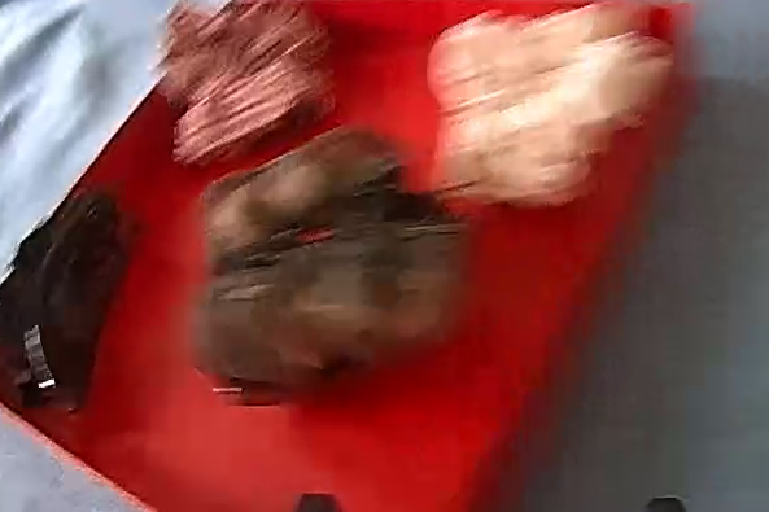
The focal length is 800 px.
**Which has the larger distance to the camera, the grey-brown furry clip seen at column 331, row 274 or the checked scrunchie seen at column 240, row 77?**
the checked scrunchie

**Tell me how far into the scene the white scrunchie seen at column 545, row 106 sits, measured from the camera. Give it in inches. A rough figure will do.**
10 inches

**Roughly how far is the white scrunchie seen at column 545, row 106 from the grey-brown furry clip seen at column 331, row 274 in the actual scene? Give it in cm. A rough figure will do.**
9 centimetres

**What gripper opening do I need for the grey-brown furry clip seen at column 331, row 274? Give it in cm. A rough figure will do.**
8 centimetres

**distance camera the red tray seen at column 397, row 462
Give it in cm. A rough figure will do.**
24 centimetres

